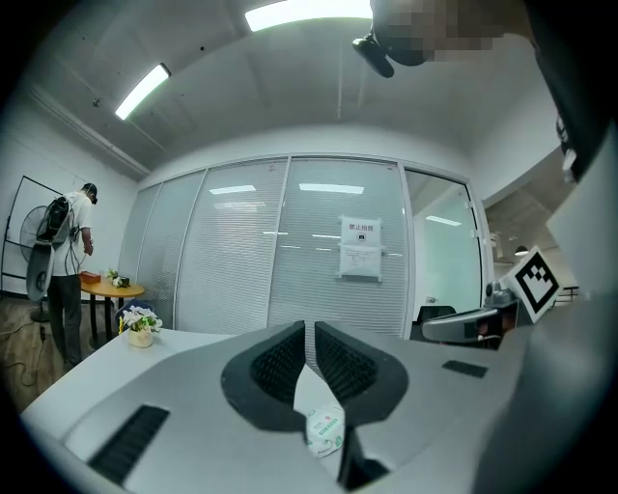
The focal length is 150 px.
The depth of pixel (361, 305) is 3.4 feet.
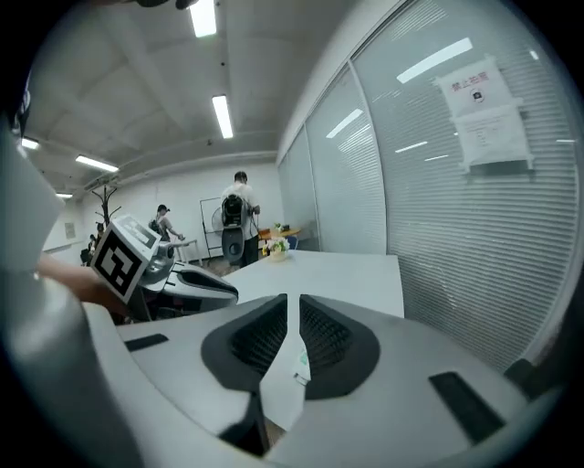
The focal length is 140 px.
The depth of pixel (269, 119) is 10.4 feet.
